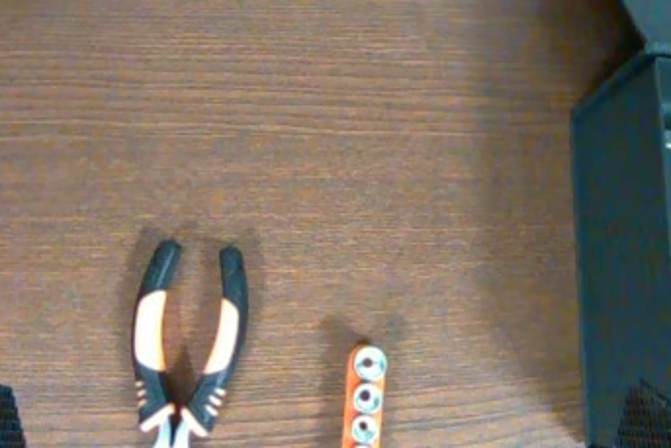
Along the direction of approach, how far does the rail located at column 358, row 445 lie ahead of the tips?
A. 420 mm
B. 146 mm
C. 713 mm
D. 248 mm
B.
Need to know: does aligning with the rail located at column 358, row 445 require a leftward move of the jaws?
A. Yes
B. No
B.
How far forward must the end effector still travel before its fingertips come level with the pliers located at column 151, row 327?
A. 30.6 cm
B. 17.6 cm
B.
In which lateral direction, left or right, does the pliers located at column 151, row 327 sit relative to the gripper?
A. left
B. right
A.
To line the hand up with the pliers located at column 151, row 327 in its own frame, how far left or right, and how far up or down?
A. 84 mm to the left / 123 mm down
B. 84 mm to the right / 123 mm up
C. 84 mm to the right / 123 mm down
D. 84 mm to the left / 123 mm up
A.
